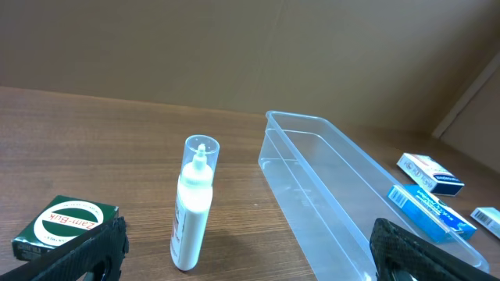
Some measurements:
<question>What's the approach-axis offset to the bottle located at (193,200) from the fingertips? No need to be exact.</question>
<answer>Roughly 10 centimetres.</answer>
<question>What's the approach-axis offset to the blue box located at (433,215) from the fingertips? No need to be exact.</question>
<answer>Roughly 15 centimetres.</answer>
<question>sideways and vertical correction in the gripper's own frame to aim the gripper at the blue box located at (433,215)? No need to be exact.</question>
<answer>21 centimetres to the right; 13 centimetres down.</answer>
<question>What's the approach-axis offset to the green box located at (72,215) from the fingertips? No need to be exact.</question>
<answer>Roughly 12 centimetres.</answer>
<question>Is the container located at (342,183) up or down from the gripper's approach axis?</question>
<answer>Down.</answer>
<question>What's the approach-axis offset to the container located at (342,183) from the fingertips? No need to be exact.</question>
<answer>Roughly 29 centimetres.</answer>
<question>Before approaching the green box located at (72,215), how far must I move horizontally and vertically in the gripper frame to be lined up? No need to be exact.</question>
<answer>18 centimetres to the left; 11 centimetres down.</answer>
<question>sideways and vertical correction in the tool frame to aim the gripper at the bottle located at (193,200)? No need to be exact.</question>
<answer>5 centimetres to the left; 7 centimetres down.</answer>
